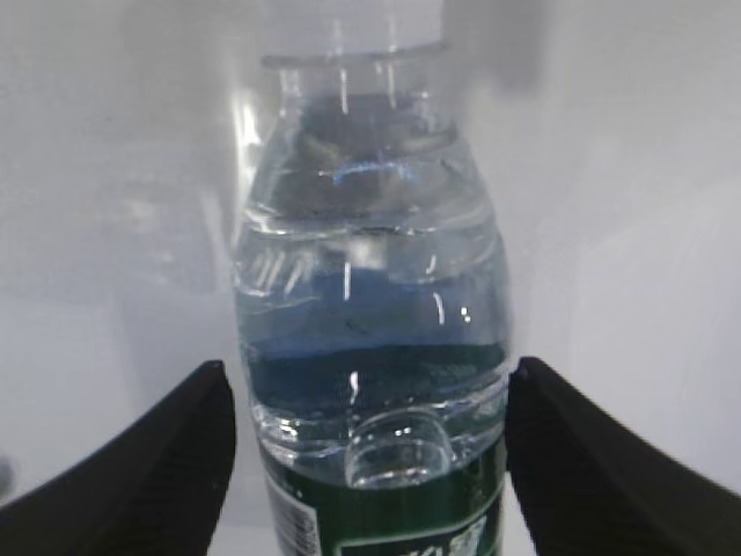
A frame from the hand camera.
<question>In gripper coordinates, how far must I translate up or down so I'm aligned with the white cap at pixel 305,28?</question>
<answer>up 2.6 inches</answer>
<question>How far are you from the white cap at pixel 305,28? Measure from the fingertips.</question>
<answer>~3.0 inches</answer>
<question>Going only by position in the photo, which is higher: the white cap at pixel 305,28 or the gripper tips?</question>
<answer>the white cap at pixel 305,28</answer>
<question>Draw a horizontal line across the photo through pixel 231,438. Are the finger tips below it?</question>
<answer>no</answer>
